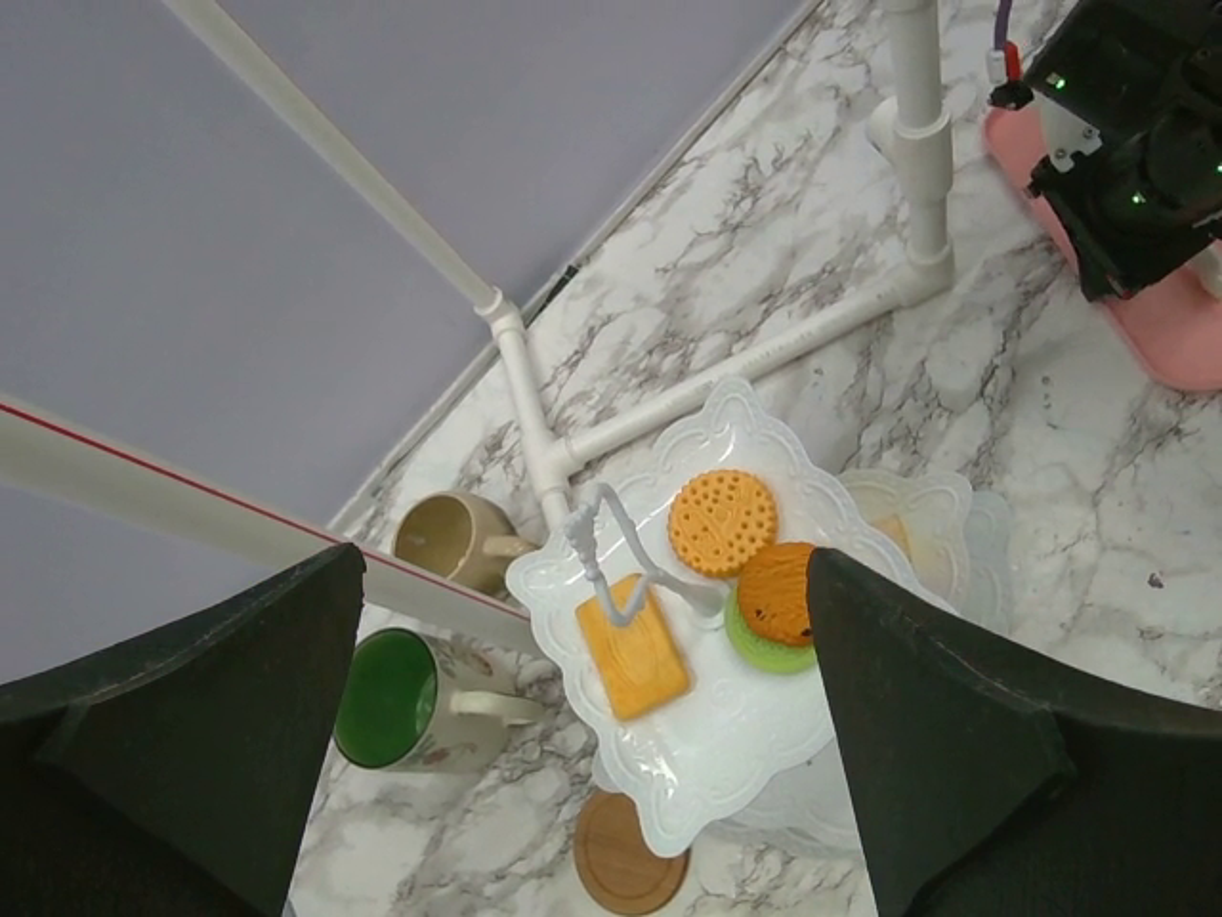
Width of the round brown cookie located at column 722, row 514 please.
4.8 cm
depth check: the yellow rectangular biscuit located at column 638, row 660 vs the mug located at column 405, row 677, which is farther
The mug
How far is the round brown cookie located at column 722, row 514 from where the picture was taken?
32.0 cm
